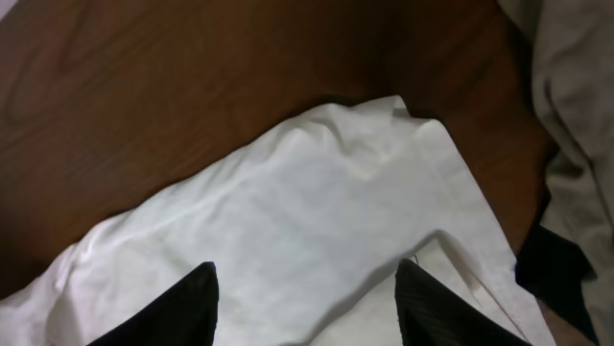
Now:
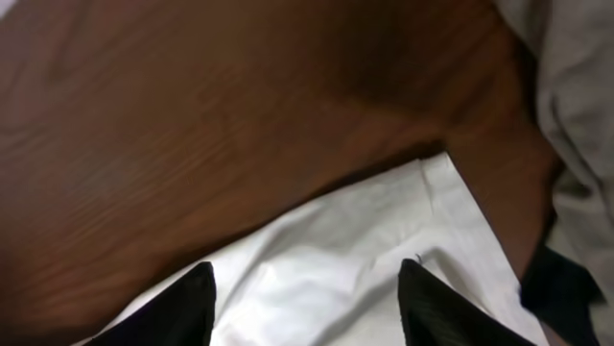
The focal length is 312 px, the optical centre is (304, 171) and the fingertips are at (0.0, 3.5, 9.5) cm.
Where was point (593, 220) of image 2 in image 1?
[584, 198]
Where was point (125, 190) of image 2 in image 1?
[132, 178]
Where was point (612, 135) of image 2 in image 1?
[602, 115]
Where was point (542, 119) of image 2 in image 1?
[537, 103]
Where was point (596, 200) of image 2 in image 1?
[587, 179]
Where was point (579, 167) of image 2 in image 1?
[571, 148]
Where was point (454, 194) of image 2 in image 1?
[456, 176]
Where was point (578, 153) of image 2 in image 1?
[570, 134]
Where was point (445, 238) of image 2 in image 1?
[446, 220]
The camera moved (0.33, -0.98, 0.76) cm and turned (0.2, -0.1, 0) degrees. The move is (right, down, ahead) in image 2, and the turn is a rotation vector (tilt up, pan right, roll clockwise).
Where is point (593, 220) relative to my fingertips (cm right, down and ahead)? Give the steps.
Match in image 1: (584, 198)
Lens distortion: small
Corrected for the turn = (584, 198) rotated by (-0.2, 0.1, 0) degrees = (585, 199)
Shift in y = 199 - 220 = -21 px
Pixels from centre = 199 - 171 = 28 px
Depth = (focal length * move down - pixels from centre * move ahead) / shift = (312 * (-0.98) - 28 * 0.76) / (-21) = (-305.76 - 21.28) / (-21) = -327.04 / (-21) = 15.6 cm
Right of the camera ~ 14.6 cm
Down from the camera ~ 2.5 cm
Offset = (right, down, depth) - fingertips = (14.6, 2.5, 15.6) - (0.0, 3.5, 9.5) = (14.6, -1.0, 6.1) cm
Would the fingertips close on that exact spot? no
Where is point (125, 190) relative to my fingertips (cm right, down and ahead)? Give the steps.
Match in image 1: (132, 178)
Lens distortion: small, but the parallax is too slight for a reliable depth
Depth ~ 28.5 cm
Right of the camera ~ -16.5 cm
Down from the camera ~ 1.8 cm
Offset = (right, down, depth) - fingertips = (-16.5, 1.8, 28.5) - (0.0, 3.5, 9.5) = (-16.5, -1.7, 19.0) cm
Would the fingertips close on that exact spot? no
